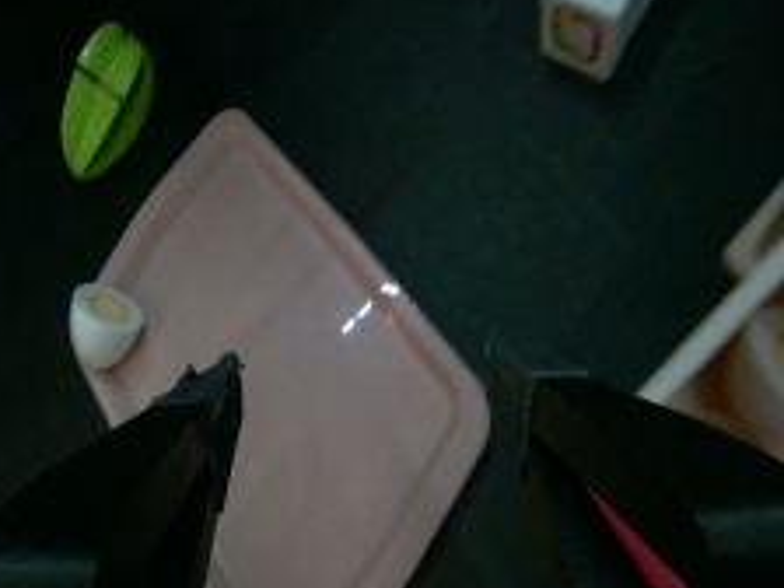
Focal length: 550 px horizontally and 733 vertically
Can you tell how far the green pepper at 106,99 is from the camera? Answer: 351 mm
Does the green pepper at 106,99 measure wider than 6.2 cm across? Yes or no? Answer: no
